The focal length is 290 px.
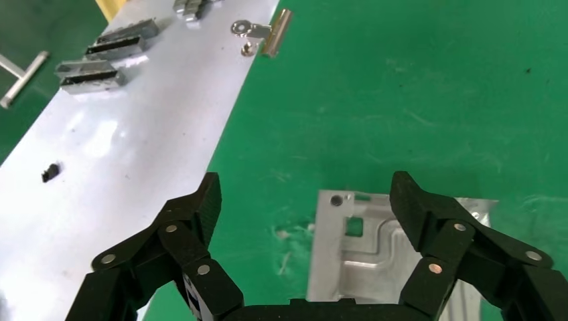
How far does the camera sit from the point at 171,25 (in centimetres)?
49.9

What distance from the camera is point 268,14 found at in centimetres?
46.5

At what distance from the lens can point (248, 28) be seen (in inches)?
11.93

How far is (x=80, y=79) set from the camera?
1.392 ft
